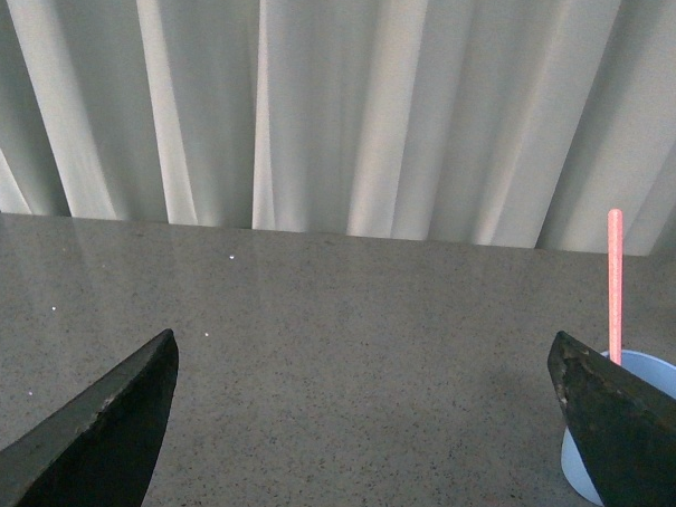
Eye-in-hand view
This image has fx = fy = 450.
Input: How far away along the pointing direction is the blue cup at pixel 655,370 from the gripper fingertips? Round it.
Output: Estimated 17 cm.
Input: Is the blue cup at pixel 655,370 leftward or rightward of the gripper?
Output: Confirmed: right.
